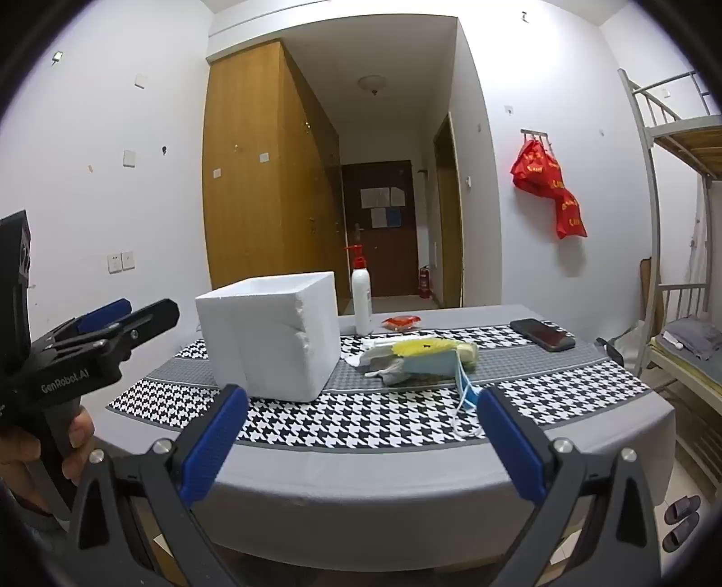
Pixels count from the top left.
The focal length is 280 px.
<question>Estimate the distance between the camera and pixel (412,439).
(a) 0.28 m
(b) 0.18 m</question>
<answer>(a)</answer>
<question>Estimate the distance between the camera and pixel (254,116).
(a) 0.98 m
(b) 1.99 m
(c) 1.39 m
(d) 2.84 m</question>
<answer>(c)</answer>
<question>Estimate the distance between the camera and pixel (149,270).
(a) 0.66 m
(b) 1.12 m</question>
<answer>(b)</answer>
<question>Estimate the distance between the camera and pixel (168,221).
(a) 1.24 m
(b) 0.41 m
(c) 0.71 m</question>
<answer>(a)</answer>
<question>Estimate the distance between the camera and pixel (456,108).
(a) 1.68 m
(b) 3.00 m
(c) 0.95 m</question>
<answer>(a)</answer>
<question>Estimate the distance between the camera and pixel (182,128).
(a) 8.42 m
(b) 2.31 m
(c) 1.21 m
(d) 4.41 m</question>
<answer>(c)</answer>
<question>depth of pixel (239,406)
(a) 0.38 m
(b) 0.09 m
(c) 0.77 m
(d) 0.18 m</question>
<answer>(b)</answer>
